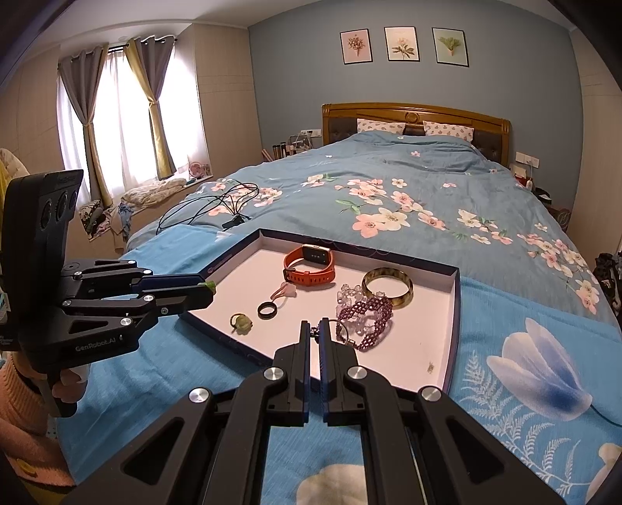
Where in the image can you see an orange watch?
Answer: (311, 264)
